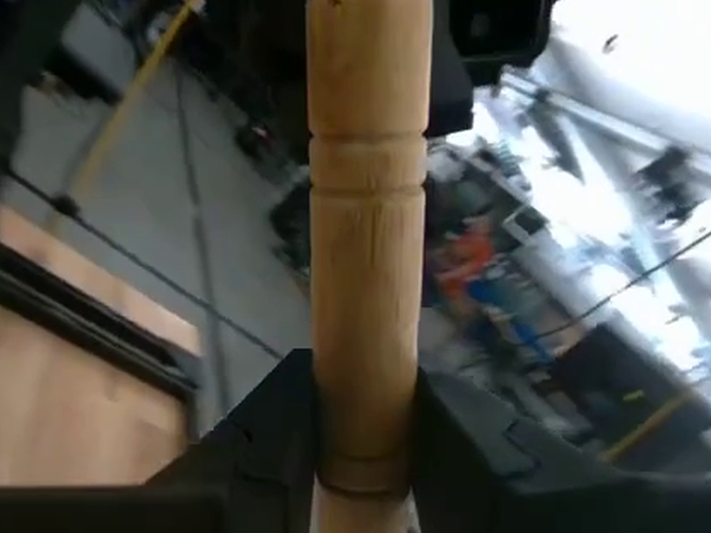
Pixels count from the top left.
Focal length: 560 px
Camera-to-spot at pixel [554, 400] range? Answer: around 279.8 centimeters
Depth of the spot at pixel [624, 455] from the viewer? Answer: around 240.3 centimeters
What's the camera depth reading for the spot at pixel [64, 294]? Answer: around 59.9 centimeters
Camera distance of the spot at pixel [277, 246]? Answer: around 510.8 centimeters
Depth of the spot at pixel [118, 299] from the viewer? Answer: around 70.3 centimeters
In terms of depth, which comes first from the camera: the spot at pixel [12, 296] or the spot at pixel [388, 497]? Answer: the spot at pixel [388, 497]
